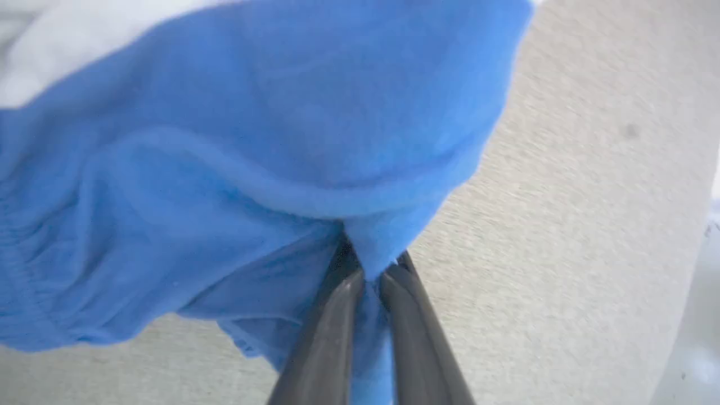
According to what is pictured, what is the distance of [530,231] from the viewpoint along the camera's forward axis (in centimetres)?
15.7

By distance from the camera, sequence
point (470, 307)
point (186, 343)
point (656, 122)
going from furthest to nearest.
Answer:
point (656, 122) > point (470, 307) > point (186, 343)

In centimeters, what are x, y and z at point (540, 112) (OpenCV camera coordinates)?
(10.3, -5.1, 15.6)

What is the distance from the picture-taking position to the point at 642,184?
0.574 feet

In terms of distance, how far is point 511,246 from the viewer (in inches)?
6.08

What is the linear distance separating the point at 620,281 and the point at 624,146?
0.286 feet

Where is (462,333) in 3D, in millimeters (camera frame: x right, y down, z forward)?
(56, 72, 151)

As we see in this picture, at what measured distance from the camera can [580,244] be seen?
16.6cm

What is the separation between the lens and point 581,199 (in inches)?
6.50

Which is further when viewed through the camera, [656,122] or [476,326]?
[656,122]

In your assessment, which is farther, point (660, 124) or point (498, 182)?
point (660, 124)

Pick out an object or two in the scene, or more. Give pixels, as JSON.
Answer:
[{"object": "garment", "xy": [225, 169]}]

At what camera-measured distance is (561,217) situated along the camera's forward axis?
162mm

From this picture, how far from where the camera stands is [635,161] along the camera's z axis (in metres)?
0.17

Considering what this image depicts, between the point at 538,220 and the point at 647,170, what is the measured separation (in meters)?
0.09

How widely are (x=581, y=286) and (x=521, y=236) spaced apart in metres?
0.06

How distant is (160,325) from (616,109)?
283mm

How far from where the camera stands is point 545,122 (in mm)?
157
